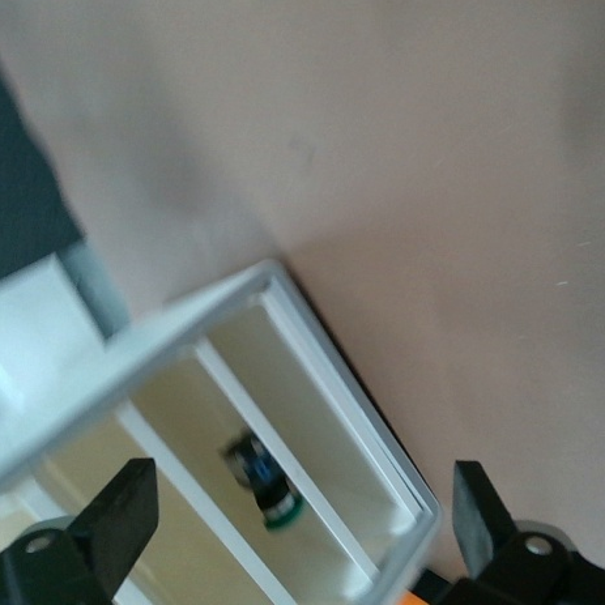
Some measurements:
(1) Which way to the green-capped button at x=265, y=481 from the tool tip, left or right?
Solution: left
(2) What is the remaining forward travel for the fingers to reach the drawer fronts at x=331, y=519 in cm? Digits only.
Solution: 23.0
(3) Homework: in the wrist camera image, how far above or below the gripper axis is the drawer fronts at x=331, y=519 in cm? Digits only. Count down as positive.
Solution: 13.7
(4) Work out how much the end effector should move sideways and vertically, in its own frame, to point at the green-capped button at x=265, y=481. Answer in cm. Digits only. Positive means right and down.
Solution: [-4.7, 10.6]
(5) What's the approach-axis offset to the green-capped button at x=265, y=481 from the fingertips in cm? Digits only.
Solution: 23.0
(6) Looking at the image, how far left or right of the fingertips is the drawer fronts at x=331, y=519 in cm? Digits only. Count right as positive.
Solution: 0.5
